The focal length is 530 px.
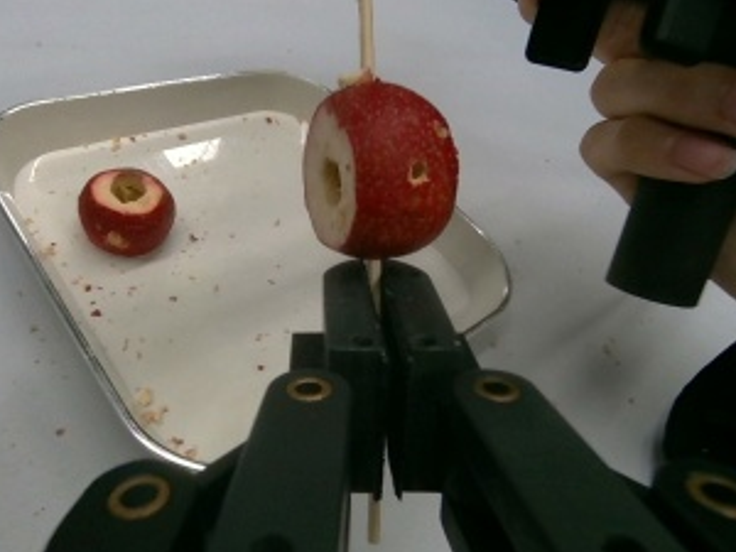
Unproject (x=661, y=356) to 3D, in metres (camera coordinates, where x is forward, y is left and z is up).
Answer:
(0.237, -0.123, -0.034)

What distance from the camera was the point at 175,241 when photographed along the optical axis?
17.8 centimetres

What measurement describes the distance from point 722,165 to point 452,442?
10.5 cm

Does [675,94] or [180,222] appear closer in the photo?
[675,94]

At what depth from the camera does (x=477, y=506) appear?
63 mm

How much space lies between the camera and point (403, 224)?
3.04 inches

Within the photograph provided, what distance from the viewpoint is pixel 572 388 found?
20.6cm

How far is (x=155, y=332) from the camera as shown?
154mm

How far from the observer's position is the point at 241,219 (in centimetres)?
19.6

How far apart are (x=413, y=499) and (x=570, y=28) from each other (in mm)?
134

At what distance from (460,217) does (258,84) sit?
10.8cm

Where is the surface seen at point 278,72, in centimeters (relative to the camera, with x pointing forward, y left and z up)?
(24.1, 4.1, 9.3)

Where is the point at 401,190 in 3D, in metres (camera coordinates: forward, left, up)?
(0.075, -0.004, 0.012)

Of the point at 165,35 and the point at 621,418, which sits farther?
the point at 165,35

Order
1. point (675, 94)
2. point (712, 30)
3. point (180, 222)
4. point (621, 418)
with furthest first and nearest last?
point (621, 418), point (180, 222), point (675, 94), point (712, 30)

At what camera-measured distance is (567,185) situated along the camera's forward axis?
30.9 cm

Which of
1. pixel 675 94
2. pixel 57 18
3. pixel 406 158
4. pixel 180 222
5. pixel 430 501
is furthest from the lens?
pixel 57 18

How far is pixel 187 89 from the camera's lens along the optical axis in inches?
8.38

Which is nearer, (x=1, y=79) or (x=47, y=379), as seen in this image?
(x=47, y=379)

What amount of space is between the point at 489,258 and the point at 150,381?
13.3 centimetres

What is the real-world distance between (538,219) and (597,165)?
0.123 metres

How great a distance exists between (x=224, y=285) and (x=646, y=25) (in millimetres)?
132

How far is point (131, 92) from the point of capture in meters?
0.196
